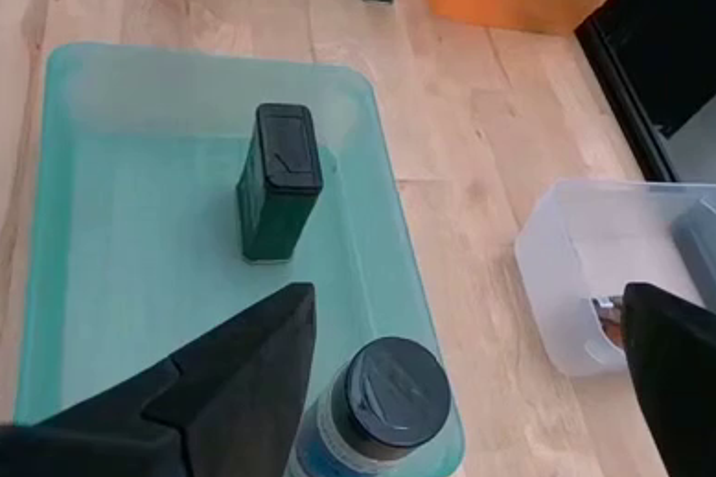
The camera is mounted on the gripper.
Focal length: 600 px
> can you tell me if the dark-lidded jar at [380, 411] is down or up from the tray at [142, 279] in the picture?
down
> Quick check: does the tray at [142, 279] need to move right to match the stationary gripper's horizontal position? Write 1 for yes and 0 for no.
1
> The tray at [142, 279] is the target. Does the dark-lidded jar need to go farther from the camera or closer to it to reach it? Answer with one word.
farther
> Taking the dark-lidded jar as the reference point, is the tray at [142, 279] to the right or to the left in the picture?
left
